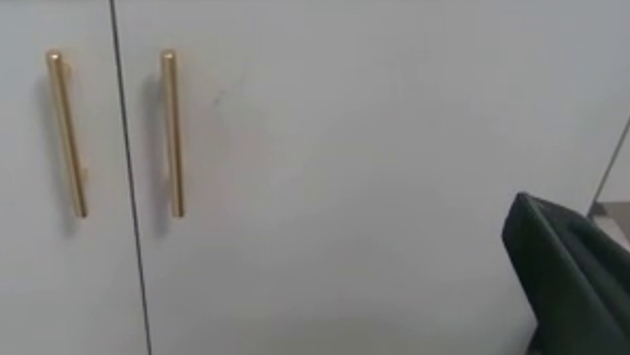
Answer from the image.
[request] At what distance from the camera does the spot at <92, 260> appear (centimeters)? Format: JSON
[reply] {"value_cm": 59.3}
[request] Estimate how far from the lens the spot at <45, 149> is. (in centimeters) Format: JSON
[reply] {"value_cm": 51.7}
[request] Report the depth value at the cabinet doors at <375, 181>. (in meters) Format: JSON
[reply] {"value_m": 0.584}
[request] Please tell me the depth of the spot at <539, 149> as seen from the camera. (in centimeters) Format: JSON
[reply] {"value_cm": 59.0}
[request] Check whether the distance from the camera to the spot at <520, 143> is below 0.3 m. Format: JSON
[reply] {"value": false}
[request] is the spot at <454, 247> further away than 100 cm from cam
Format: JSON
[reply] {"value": false}
